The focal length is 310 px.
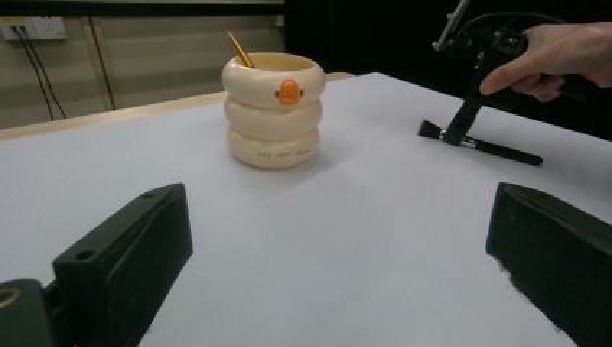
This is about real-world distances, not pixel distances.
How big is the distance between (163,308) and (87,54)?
143.5 centimetres

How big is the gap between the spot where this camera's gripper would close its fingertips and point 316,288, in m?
0.113

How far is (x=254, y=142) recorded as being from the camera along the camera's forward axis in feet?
1.005

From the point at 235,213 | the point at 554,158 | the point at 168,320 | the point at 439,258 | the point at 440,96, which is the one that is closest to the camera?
the point at 168,320

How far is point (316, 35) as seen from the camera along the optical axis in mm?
1478

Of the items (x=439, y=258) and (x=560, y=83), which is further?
(x=560, y=83)

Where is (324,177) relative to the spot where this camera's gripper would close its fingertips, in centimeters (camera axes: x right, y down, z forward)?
(0.8, -0.3, 20.6)

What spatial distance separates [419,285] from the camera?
21.0 cm

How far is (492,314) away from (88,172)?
350 mm

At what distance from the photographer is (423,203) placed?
291mm

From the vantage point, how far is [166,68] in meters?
1.468

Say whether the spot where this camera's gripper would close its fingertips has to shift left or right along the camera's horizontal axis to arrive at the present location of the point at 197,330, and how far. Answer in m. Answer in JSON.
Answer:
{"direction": "left", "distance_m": 0.071}

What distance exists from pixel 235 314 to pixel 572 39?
1.212ft

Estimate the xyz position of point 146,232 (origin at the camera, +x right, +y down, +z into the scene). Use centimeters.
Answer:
(-3.6, 1.3, 7.0)

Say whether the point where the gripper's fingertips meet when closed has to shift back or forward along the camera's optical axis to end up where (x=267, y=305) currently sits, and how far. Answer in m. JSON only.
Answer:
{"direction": "forward", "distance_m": 0.077}

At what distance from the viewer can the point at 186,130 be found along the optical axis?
1.264 feet

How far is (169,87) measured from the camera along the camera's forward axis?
151.5 centimetres

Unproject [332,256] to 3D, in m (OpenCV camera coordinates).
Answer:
(0.020, 0.061, 0.227)

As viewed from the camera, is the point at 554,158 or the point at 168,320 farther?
the point at 554,158

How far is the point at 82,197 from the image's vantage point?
10.39 inches

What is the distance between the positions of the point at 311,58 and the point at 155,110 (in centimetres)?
117.9

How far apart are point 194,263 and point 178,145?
0.182 metres

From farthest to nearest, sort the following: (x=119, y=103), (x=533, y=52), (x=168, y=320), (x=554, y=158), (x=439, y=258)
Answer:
(x=119, y=103) > (x=554, y=158) > (x=533, y=52) > (x=439, y=258) > (x=168, y=320)

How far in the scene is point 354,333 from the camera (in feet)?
0.586

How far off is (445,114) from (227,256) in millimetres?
424

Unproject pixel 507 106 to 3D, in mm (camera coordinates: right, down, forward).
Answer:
(229, -76, 351)
